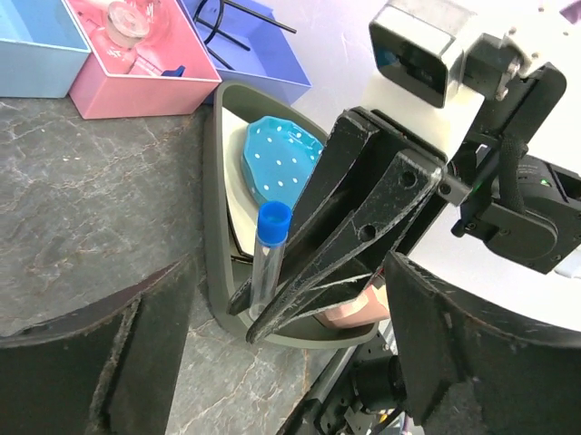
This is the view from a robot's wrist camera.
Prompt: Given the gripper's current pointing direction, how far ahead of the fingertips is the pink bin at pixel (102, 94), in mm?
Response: 226 millimetres.

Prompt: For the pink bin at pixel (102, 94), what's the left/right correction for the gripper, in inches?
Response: Left 7.2 inches.

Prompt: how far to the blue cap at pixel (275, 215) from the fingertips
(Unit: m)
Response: 0.026 metres.

